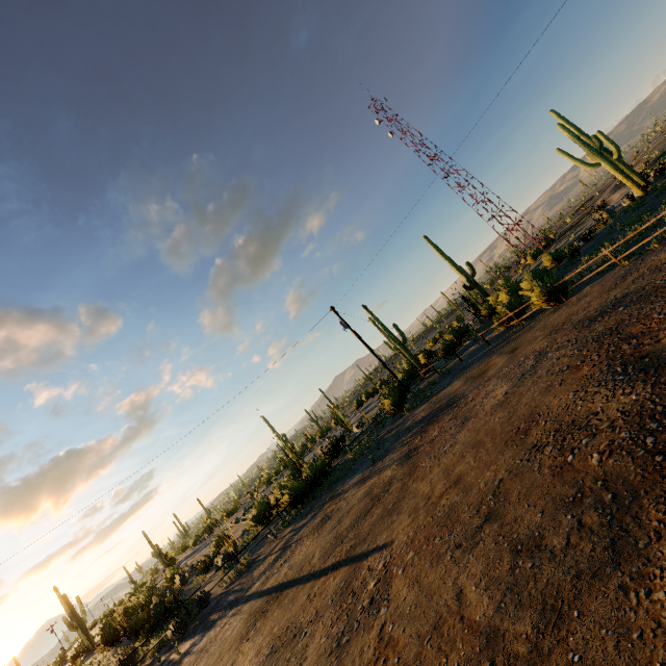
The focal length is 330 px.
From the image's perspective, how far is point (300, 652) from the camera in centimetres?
598

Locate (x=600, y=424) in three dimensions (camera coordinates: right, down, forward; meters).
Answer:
(3.95, 1.34, 4.91)

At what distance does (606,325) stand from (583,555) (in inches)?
264

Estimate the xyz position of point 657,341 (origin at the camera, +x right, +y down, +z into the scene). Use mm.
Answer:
(5502, 150, 5652)

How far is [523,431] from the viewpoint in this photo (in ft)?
21.6

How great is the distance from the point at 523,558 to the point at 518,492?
4.39 ft

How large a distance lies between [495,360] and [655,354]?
30.9ft

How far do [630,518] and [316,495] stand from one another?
17109 millimetres

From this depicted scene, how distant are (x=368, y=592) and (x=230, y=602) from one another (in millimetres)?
9735

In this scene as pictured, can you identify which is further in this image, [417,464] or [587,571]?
[417,464]

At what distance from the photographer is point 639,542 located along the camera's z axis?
121 inches

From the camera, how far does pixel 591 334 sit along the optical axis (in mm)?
8305

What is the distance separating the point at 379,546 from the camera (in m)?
7.16

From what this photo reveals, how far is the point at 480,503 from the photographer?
5.57 metres

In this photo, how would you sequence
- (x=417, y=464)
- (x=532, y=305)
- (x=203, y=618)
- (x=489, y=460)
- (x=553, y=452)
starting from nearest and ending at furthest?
1. (x=553, y=452)
2. (x=489, y=460)
3. (x=417, y=464)
4. (x=203, y=618)
5. (x=532, y=305)

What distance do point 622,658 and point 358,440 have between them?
20.7m

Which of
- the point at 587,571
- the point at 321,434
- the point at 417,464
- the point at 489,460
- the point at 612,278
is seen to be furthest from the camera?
the point at 321,434

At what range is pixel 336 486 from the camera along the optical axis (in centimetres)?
1656

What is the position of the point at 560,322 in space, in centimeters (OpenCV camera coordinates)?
(822, -40, 1204)

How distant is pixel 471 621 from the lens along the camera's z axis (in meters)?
3.71

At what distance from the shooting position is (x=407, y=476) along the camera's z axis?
9.89 m

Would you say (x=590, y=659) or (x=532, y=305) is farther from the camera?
(x=532, y=305)

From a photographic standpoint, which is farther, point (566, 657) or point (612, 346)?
point (612, 346)
